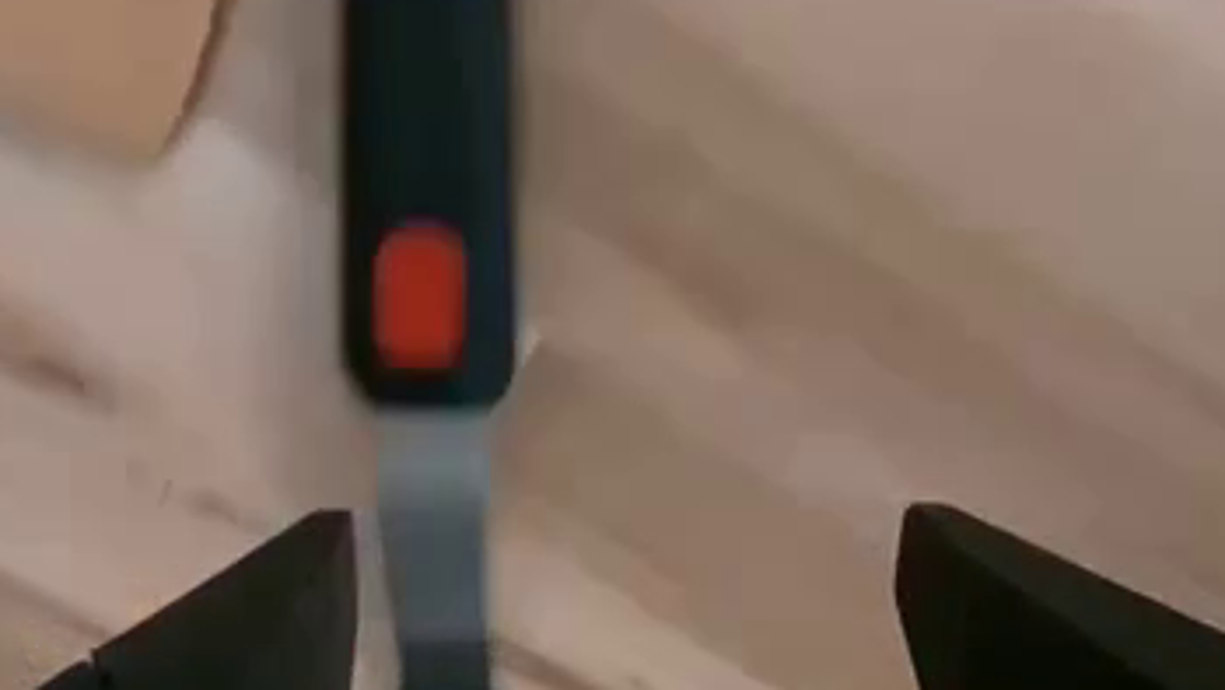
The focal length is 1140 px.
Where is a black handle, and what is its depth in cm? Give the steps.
Location: (428, 285)
Edge pixels: (348, 64), (509, 64)
Apparent span = 509 - 348 = 161 px
Actual span ≈ 2.3 cm
Distance from the camera = focal length * actual span / apparent span = 1140 * 2.3 / 161 = 16.3 cm
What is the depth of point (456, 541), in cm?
19.2
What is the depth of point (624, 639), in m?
0.195
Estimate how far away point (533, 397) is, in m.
0.186
